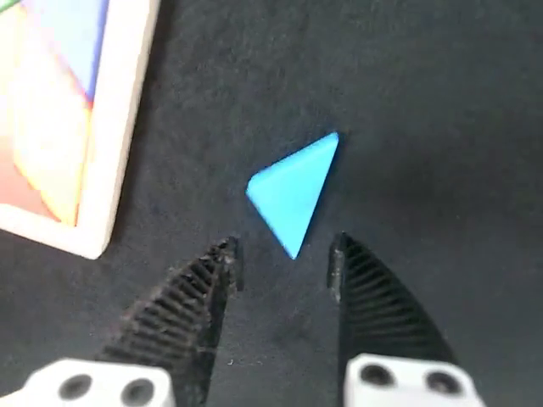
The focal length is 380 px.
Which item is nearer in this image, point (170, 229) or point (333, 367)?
point (170, 229)

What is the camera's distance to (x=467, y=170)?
0.139 m

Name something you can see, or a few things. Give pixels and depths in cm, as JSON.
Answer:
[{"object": "light-blue triangle", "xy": [293, 191], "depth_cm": 13.7}, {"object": "black bench", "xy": [441, 102], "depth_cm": 12.8}, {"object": "square wooden tray", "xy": [119, 128], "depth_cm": 13.2}]

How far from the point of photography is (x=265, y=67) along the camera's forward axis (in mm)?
126

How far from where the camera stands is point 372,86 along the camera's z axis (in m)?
0.127

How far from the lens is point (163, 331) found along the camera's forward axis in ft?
0.295

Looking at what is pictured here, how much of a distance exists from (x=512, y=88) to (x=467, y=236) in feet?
0.189

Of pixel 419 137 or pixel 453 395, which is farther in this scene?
pixel 419 137

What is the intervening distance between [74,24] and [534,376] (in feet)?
0.809

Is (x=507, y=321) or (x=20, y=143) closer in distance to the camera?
(x=20, y=143)

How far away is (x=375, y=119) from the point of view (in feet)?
0.433

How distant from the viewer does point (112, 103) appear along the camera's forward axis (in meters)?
0.128

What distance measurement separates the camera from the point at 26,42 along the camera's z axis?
121mm

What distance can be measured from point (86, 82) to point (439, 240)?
14.1 centimetres

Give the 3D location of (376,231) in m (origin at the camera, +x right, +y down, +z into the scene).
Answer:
(0.044, 0.014, 0.153)

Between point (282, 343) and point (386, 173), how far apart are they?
0.323 feet

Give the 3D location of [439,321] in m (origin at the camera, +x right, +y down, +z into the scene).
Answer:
(0.078, 0.056, 0.174)

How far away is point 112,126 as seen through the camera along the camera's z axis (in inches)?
5.19
